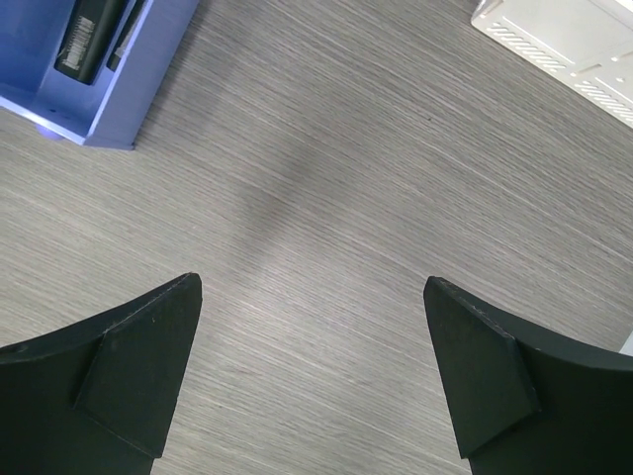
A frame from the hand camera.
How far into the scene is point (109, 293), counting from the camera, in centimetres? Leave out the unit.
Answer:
29.1
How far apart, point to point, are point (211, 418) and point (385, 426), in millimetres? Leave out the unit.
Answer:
145
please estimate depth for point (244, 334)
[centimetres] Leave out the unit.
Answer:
30.5
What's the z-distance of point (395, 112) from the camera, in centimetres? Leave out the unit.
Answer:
28.8
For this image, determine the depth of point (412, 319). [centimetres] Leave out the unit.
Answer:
31.4
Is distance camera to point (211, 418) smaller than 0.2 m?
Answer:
no
